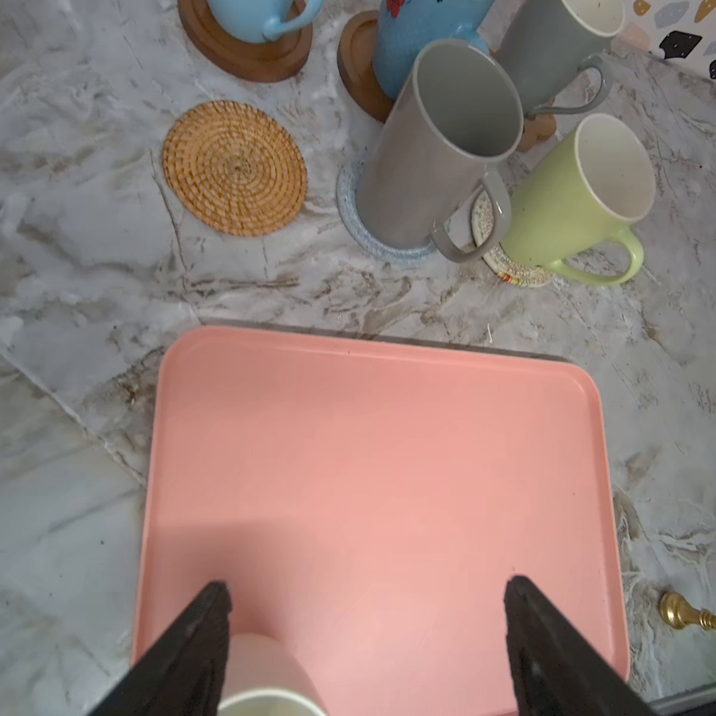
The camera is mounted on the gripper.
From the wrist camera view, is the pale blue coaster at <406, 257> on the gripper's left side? Nope
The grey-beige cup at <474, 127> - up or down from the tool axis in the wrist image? Up, in its own frame.
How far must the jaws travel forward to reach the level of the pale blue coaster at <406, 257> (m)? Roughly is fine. About 0.29 metres along the axis.
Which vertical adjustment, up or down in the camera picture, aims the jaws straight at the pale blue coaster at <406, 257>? I'd say up.
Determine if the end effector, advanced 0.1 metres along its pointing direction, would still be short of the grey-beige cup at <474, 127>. Yep
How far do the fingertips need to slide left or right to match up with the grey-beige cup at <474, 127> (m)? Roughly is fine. 0.08 metres right.
